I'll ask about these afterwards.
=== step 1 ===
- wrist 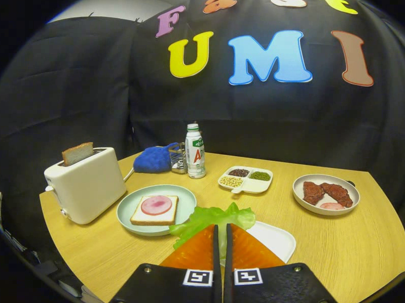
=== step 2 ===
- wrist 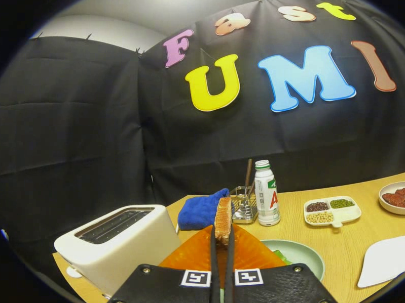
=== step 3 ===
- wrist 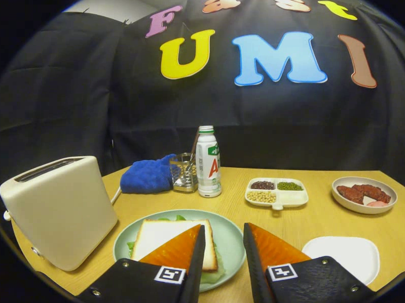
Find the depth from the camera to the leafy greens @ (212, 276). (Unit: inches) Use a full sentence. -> Measured from the camera, the leafy greens @ (212, 276) are 5.7 inches away.
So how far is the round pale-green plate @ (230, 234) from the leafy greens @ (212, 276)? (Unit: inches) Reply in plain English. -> Straight-line distance, the round pale-green plate @ (230, 234) to the leafy greens @ (212, 276): 4.4 inches.
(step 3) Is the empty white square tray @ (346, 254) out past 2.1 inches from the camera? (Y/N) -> Y
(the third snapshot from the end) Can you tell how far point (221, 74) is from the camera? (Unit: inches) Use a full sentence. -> Measured from the camera, point (221, 74) is 26.5 inches away.
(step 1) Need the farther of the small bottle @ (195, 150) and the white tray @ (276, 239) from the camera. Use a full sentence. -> Given the small bottle @ (195, 150) and the white tray @ (276, 239), the farther one from the lens is the small bottle.
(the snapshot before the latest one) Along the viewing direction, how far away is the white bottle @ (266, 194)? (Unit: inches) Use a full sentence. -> From the lens, the white bottle @ (266, 194) is about 15.0 inches away.
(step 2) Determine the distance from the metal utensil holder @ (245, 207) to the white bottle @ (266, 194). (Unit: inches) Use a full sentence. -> From the metal utensil holder @ (245, 207) to the white bottle @ (266, 194) it is 3.9 inches.
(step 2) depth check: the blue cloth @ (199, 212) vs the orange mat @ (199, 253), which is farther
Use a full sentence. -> Between the blue cloth @ (199, 212) and the orange mat @ (199, 253), the object deeper in the scene is the blue cloth.
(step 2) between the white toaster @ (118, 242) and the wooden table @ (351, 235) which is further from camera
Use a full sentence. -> Measured from the camera, the farther of the white toaster @ (118, 242) and the wooden table @ (351, 235) is the wooden table.
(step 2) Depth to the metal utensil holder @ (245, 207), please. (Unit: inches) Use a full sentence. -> The depth of the metal utensil holder @ (245, 207) is 17.6 inches.
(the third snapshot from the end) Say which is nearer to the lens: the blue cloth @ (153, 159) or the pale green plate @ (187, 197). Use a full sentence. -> Comparing the blue cloth @ (153, 159) and the pale green plate @ (187, 197), the smaller distance from the camera belongs to the pale green plate.
